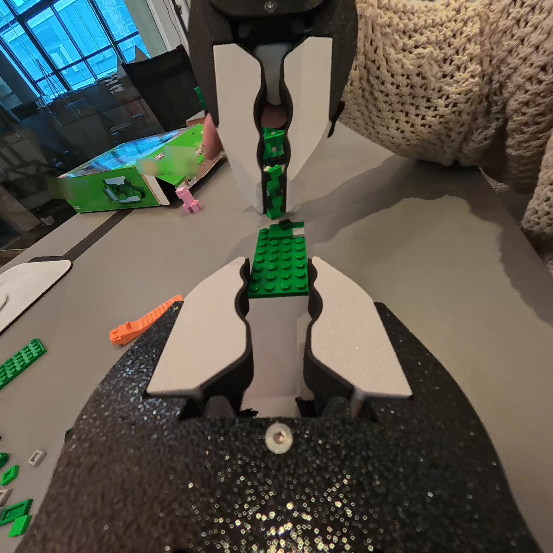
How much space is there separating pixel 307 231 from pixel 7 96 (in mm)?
5707

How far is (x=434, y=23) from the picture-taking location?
0.183 meters

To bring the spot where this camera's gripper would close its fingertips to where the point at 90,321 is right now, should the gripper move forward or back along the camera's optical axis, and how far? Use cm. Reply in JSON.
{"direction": "forward", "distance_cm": 11.6}

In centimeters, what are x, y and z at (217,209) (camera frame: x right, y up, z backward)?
(-9.6, 10.8, -37.5)

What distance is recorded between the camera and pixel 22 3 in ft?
10.953

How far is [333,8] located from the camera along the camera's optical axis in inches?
4.85

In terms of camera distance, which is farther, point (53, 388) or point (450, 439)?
point (53, 388)

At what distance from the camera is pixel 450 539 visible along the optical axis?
38mm

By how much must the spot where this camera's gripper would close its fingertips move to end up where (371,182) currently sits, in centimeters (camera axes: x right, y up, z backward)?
(12.7, 11.7, -16.8)

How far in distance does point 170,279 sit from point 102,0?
5.323 metres

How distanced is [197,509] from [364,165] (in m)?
0.403

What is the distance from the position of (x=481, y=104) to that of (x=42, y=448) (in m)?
0.458

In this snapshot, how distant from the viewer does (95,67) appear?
12.403 feet

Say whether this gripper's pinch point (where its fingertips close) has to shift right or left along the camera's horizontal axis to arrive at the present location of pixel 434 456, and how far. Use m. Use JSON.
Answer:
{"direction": "right", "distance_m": 0.033}

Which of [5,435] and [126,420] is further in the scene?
[5,435]

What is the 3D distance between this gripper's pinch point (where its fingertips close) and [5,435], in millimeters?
262

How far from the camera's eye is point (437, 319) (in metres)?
0.164

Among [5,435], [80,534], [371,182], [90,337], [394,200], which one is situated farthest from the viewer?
[371,182]

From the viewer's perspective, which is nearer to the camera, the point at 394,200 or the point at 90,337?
the point at 90,337

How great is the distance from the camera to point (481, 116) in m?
0.216

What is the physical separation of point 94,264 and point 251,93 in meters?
0.350

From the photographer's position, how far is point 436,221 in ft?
0.760

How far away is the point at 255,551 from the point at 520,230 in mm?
280

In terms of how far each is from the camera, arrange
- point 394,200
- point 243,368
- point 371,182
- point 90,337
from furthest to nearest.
point 371,182 → point 394,200 → point 90,337 → point 243,368

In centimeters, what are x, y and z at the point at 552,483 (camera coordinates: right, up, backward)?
(12.2, -9.1, -10.2)

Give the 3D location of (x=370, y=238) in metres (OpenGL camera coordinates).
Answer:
(0.097, 0.039, -0.239)

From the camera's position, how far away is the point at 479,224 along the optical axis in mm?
215
